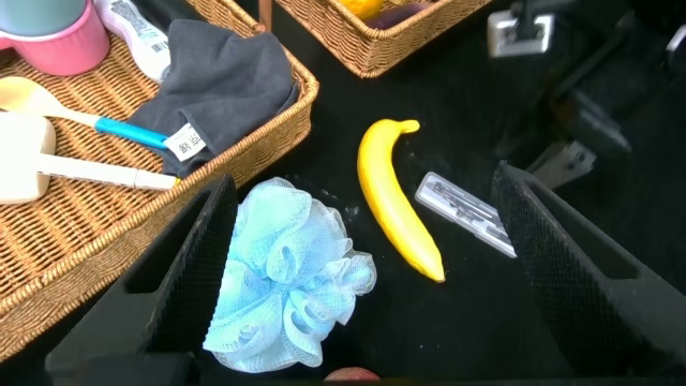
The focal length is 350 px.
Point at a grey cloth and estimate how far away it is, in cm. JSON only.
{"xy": [227, 89], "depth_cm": 33.7}
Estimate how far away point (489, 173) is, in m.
0.408
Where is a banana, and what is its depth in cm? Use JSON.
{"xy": [403, 228], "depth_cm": 33.1}
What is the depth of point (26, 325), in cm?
25.5
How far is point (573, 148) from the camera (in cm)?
25.7
